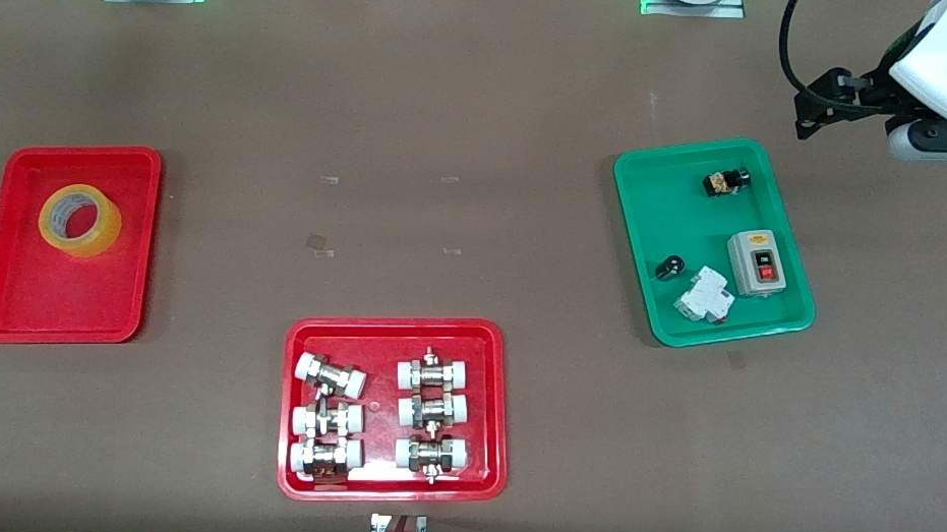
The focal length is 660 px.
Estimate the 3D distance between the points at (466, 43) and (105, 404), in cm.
86.5
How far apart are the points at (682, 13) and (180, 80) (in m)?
0.945
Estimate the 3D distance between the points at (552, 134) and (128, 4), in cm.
83.9
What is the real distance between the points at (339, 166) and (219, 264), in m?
0.263
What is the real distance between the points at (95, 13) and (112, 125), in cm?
24.7
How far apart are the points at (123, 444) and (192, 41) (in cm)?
71.6
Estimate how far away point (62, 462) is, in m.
0.997
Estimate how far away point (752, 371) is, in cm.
103.9
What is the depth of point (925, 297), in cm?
107.9
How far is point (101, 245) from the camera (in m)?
1.103
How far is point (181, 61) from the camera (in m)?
1.230
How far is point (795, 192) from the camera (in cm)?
113.7
